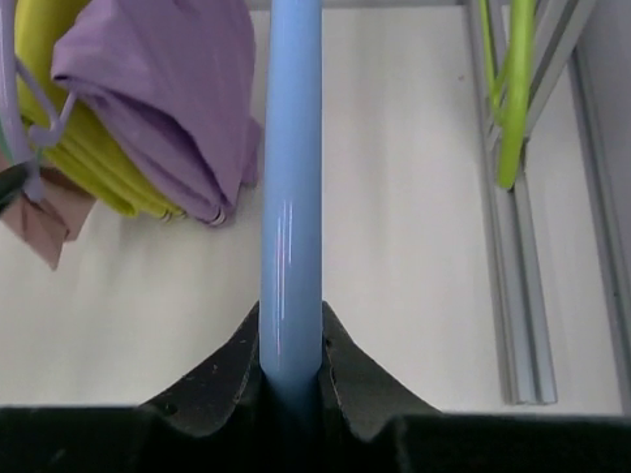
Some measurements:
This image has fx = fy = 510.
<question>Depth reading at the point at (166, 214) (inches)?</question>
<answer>~24.1 inches</answer>
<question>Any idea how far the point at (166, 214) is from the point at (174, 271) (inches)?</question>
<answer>~2.8 inches</answer>
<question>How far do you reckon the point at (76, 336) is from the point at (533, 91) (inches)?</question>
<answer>~22.7 inches</answer>
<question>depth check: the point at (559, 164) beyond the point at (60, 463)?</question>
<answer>yes</answer>
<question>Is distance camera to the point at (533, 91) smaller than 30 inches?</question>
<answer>yes</answer>
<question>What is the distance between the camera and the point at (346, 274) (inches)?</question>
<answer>~23.9 inches</answer>
